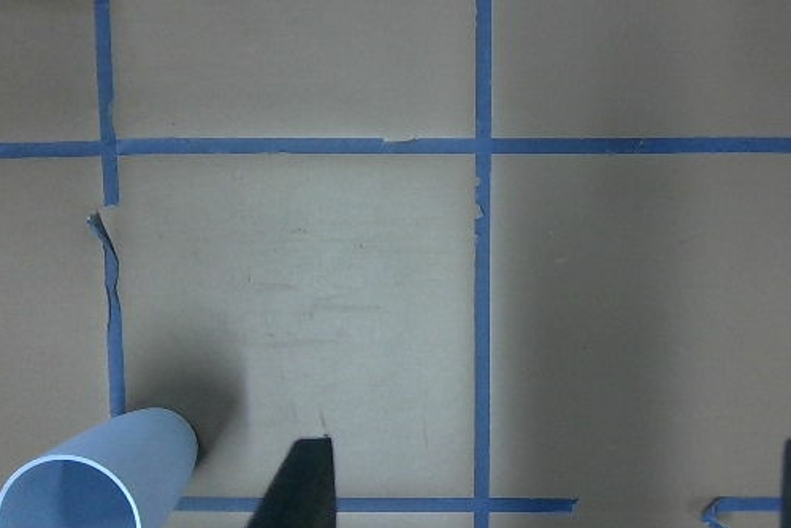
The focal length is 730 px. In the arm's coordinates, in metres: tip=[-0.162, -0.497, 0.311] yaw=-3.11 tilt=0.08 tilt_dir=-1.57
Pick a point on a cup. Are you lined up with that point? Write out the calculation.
Cup: pixel (84, 506)
Spot straight below the gripper: (518, 264)
Offset right in the picture ≈ -0.265 m
Offset up in the picture ≈ -0.138 m
Picture right, in the arm's axes = (cos(yaw), sin(yaw)) = (cos(-3.11), sin(-3.11)) = (-1.000, -0.032)
Picture up, in the arm's axes = (-sin(yaw), cos(yaw)) = (0.032, -1.000)
Move = offset right × picture right + offset up × picture up = -0.265 × (-1.000, -0.032) + (-0.138) × (0.032, -1.000) = (0.261, 0.146) m
Target = tip + move = (-0.162, -0.497) + (0.261, 0.146) = (0.099, -0.351) m
Length of the move = √(0.261² + 0.146²) = 0.299 m
Lined up (within 0.02 m)? 0.299 ≥ 0.02, so no
